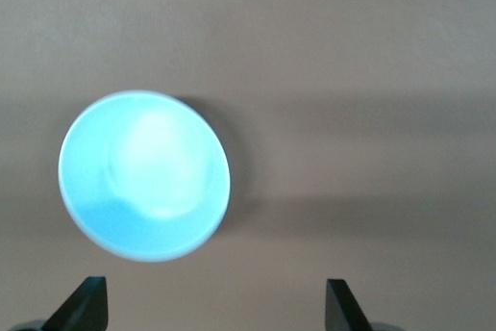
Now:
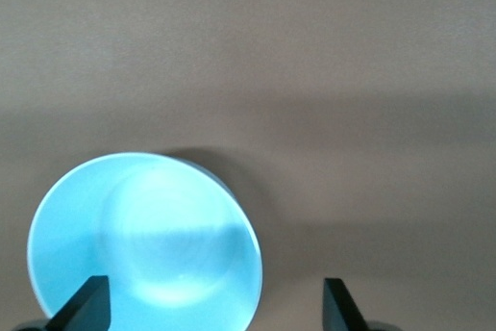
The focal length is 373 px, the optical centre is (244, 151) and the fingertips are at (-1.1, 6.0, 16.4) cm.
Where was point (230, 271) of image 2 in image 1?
[207, 191]
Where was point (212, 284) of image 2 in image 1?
[194, 200]
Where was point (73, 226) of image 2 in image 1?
[88, 156]
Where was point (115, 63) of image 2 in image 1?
[123, 28]
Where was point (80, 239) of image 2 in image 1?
[93, 167]
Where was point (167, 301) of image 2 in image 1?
[158, 214]
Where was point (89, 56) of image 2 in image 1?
[103, 23]
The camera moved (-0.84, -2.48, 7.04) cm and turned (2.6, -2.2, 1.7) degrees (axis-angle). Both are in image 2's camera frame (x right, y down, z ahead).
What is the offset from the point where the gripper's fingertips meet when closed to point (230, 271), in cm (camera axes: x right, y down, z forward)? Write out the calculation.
In image 1: (207, 191)
Lens distortion: small
Corrected for the turn = (207, 191) rotated by (-2.6, 2.2, -1.7) degrees = (223, 209)
Parallax in y = 209 − 271 = -62 px
Pixels from centre = 209 − 151 = 58 px
Depth = (focal length × move down − pixels from centre × move ahead) / parallax = (373 × (-2.48) − 58 × 7.04) / (-62) = (-925.04 − 408.32) / (-62) = -1333.36 / (-62) = 21.5 cm
Right of the camera = (x − centre x) × depth / focal length = (230 − 244) × 21.5 / 373 = -0.8 cm
Down from the camera = (y − centre y) × depth / focal length = (271 − 151) × 21.5 / 373 = 6.9 cm
From the fingertips = (right, down, depth) − fingertips = (-0.8, 6.9, 21.5) − (-1.1, 6.0, 16.4) = (0.3, 0.9, 5.1) cm
Is that point where the fingertips would close? no
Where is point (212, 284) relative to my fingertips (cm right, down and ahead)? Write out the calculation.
In image 1: (194, 200)
Lens distortion: small
Corrected for the turn = (194, 200) rotated by (-2.6, 2.2, -1.7) degrees = (210, 218)
Parallax in y = 218 − 284 = -66 px
Pixels from centre = 218 − 151 = 67 px
Depth = (focal length × move down − pixels from centre × move ahead) / parallax = (373 × (-2.48) − 67 × 7.04) / (-66) = (-925.04 − 471.68) / (-66) = -1396.72 / (-66) = 21.2 cm
Right of the camera = (x − centre x) × depth / focal length = (212 − 244) × 21.2 / 373 = -1.8 cm
Down from the camera = (y − centre y) × depth / focal length = (284 − 151) × 21.2 / 373 = 7.6 cm
From the fingertips = (right, down, depth) − fingertips = (-1.8, 7.6, 21.2) − (-1.1, 6.0, 16.4) = (-0.7, 1.6, 4.8) cm
Is that point where the fingertips would close? no
